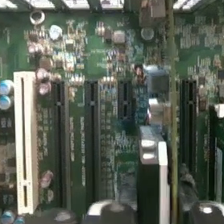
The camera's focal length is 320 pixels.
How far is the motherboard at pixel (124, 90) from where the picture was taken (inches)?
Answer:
I'd estimate 8.0in.
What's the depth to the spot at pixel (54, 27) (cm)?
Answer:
20.0cm or so.
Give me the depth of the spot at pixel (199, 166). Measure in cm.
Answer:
Maybe 21.0cm.
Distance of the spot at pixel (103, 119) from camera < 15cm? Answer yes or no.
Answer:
No.
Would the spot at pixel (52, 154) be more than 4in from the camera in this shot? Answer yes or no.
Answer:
Yes.
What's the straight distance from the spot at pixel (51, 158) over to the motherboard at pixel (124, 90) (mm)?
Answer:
It comes to 65mm.
